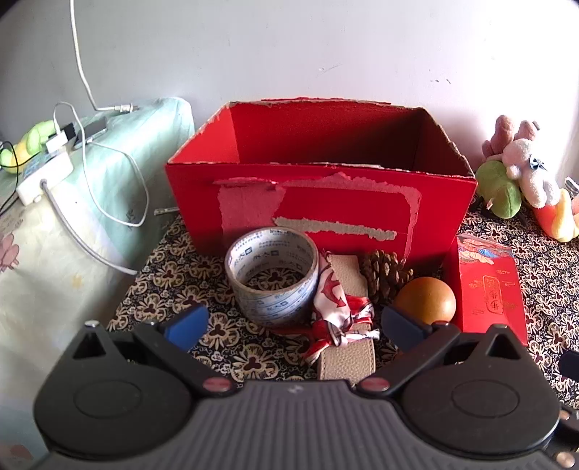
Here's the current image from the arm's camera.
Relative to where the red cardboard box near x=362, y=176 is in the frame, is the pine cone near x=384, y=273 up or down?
Down.

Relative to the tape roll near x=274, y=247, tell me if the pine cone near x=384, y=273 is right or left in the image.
Right.

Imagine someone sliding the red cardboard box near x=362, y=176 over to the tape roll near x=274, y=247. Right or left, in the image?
Left.

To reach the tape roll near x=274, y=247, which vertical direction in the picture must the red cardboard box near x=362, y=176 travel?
Down.

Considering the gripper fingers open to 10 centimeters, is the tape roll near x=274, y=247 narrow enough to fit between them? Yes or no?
Yes.

